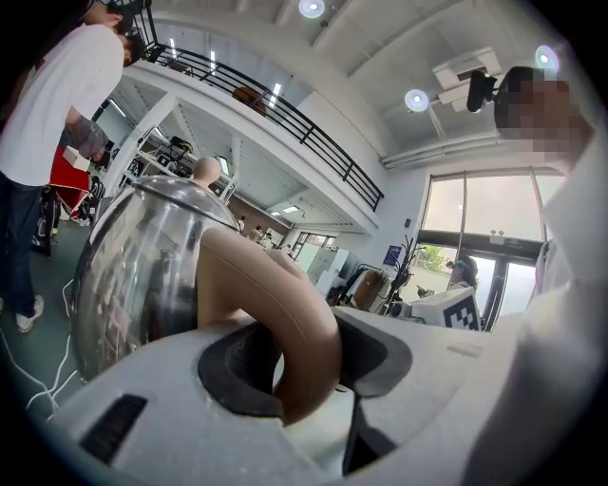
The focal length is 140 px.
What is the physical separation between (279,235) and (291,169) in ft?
14.712

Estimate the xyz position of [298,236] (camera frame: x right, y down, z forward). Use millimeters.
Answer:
(-253, -202, 6335)

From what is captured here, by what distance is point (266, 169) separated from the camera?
3648 mm

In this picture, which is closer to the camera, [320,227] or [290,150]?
[290,150]

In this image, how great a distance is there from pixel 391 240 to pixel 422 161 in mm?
2501

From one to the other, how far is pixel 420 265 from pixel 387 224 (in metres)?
1.308

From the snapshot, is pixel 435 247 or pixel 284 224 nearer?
pixel 435 247

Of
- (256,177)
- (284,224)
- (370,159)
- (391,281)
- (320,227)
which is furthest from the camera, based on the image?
(284,224)

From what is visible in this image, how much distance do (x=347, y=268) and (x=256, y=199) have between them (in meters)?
5.226

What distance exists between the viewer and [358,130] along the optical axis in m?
3.405

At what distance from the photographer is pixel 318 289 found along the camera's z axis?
357.0cm

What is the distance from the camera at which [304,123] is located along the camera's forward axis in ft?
8.937

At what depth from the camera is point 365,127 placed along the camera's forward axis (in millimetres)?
3375

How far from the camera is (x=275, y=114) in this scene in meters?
2.475

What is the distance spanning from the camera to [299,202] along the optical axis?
15.422 feet

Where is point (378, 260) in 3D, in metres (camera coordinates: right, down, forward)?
(1.760, 0.458, 3.171)

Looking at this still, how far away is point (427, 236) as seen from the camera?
267.4 centimetres

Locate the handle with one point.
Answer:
(286, 324)
